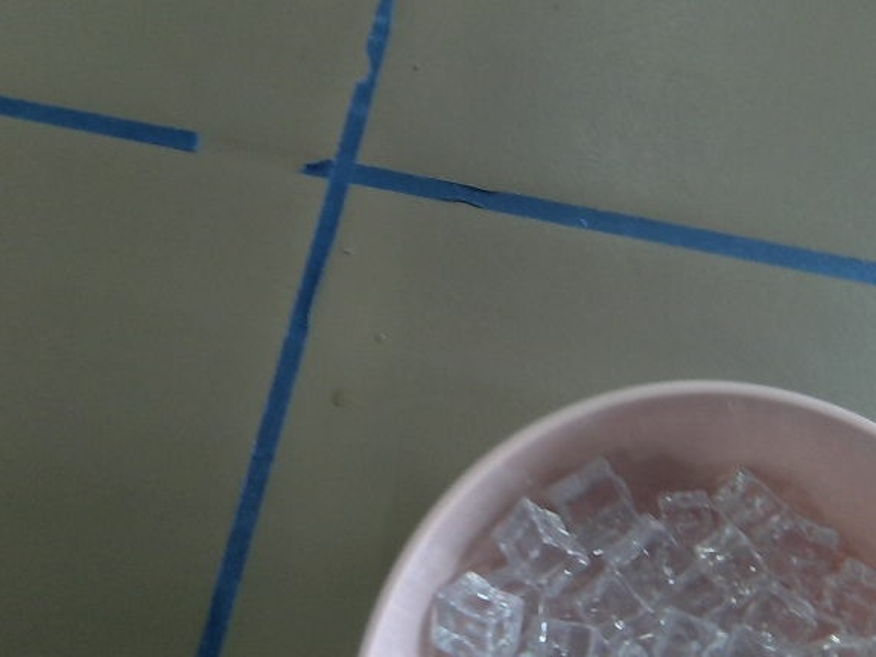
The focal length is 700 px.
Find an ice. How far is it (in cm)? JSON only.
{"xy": [476, 618], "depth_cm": 24.3}
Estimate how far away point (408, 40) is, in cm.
33.9
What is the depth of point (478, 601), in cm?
24.5
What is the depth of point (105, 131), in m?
0.339
